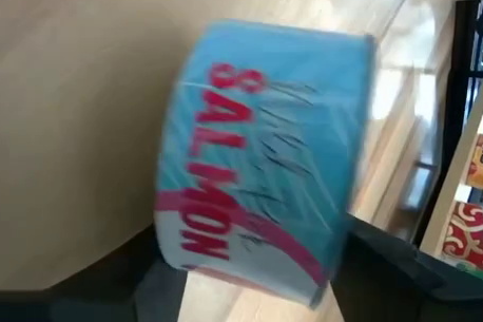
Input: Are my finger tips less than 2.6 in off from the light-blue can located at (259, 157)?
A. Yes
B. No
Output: A.
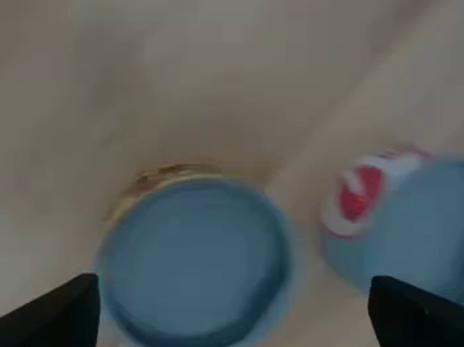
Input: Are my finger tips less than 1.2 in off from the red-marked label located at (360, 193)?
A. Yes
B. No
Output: B.
